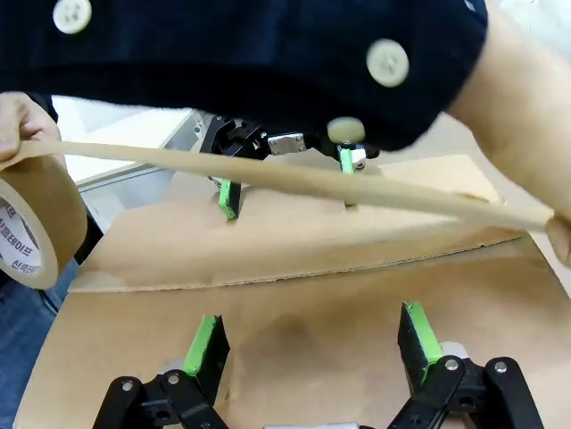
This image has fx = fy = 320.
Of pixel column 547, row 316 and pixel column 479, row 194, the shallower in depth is pixel column 547, row 316.
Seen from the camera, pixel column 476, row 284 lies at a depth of 158 mm.
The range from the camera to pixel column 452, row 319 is 146 mm.
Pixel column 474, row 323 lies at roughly 139 mm from the camera.
